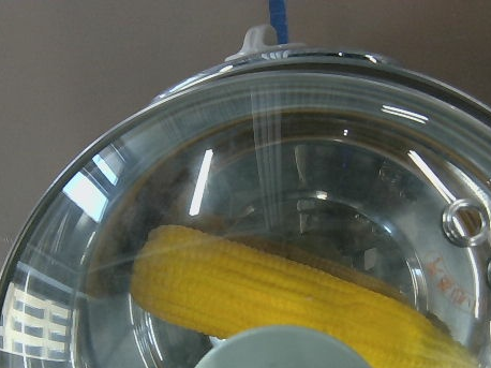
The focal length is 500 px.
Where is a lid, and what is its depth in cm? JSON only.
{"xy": [276, 155], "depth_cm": 23.3}
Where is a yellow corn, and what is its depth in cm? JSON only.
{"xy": [209, 284], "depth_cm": 24.0}
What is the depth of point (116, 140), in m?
0.196
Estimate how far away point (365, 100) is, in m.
0.196
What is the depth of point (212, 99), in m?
0.196
